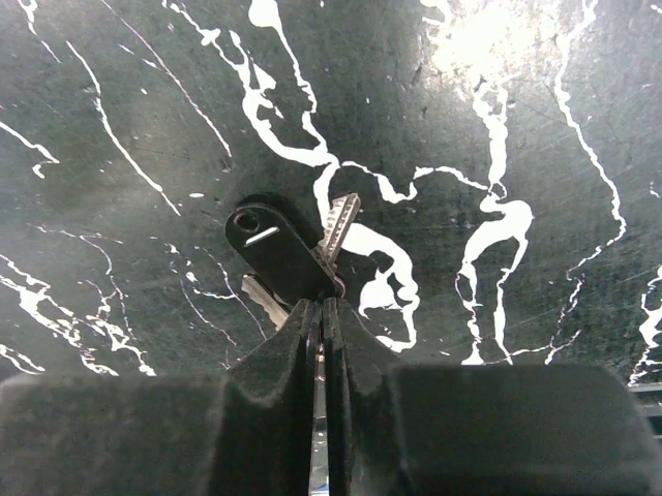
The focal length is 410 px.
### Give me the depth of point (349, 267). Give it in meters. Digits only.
0.142

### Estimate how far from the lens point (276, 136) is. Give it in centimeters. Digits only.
11.4

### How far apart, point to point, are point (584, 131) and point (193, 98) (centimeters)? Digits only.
10.6

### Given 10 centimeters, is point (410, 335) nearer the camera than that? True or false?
False.

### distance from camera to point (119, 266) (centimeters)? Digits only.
14.9

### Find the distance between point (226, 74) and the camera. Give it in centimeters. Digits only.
10.5

